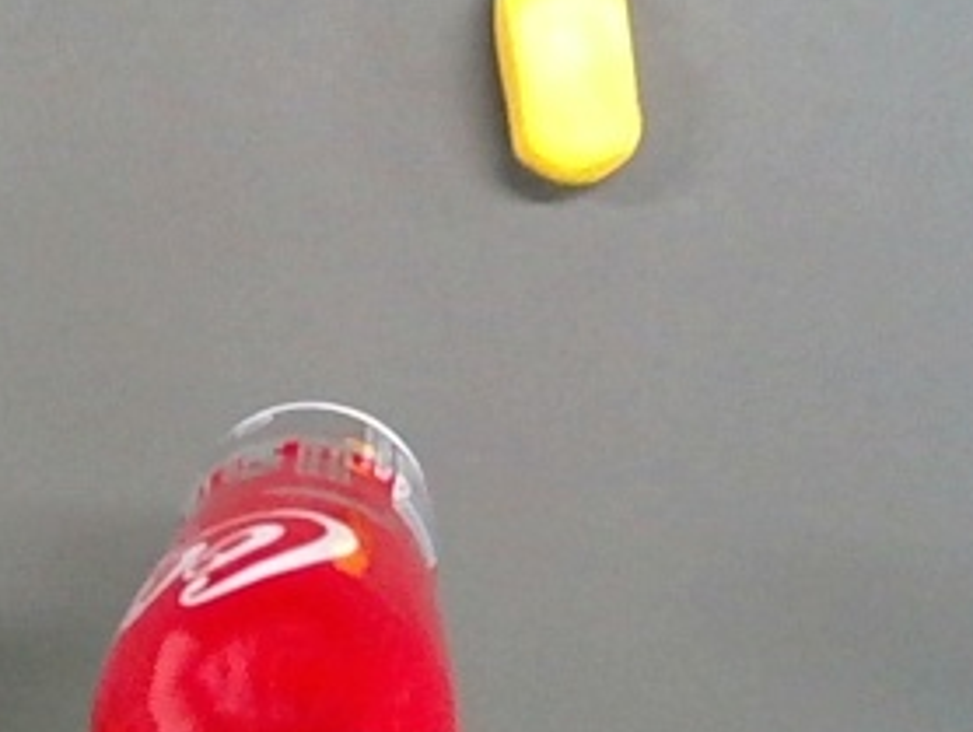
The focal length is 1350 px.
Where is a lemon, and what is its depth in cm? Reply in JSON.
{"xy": [568, 64], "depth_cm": 45.0}
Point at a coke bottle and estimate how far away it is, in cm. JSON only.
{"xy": [267, 677], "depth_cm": 15.8}
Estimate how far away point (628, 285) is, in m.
0.506
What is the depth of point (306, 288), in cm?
51.1
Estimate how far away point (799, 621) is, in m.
0.523
